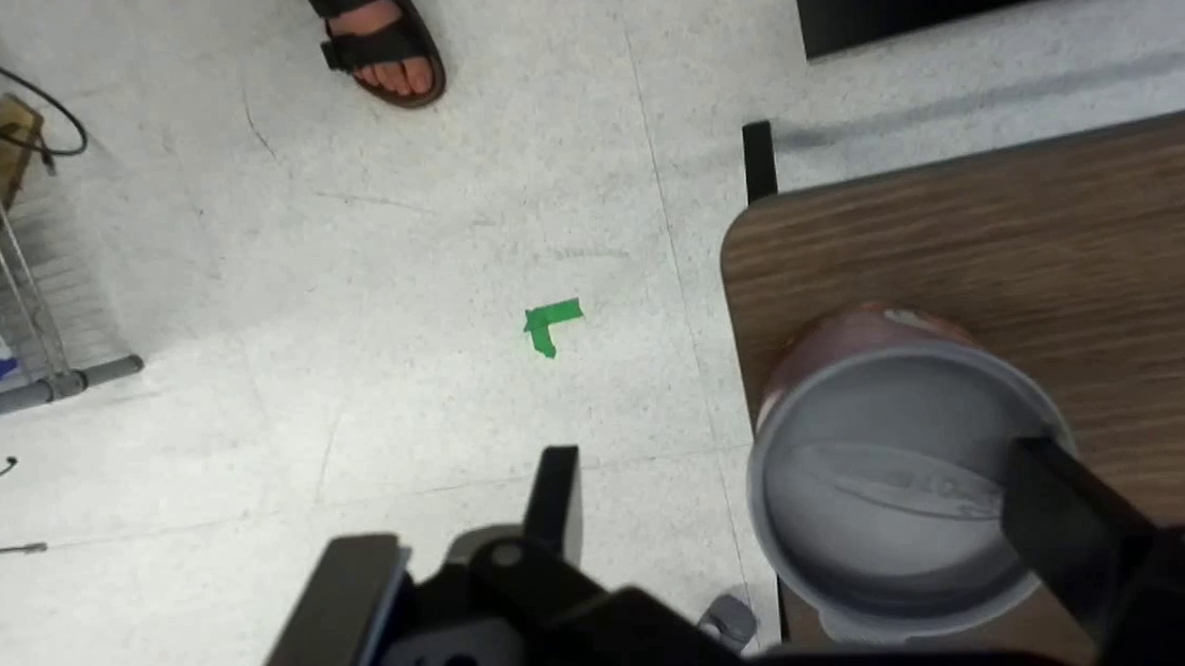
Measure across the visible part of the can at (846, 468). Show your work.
Actual span ≈ 4.9 cm
Endpoints: (753, 444), (1000, 509)
Span in the image = √((1000 - 753)² + (509 - 444)²) = 255 px
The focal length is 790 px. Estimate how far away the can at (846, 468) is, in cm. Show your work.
Distance = focal length × actual span / span in the image = 790 × 4.9 / 255 = 15.2 cm
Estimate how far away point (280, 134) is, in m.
0.967
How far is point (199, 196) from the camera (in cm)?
101.3
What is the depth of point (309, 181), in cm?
97.7
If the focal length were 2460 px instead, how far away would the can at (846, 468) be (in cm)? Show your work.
Distance = focal length × actual span / span in the image = 2460 × 4.9 / 255 = 47.3 cm
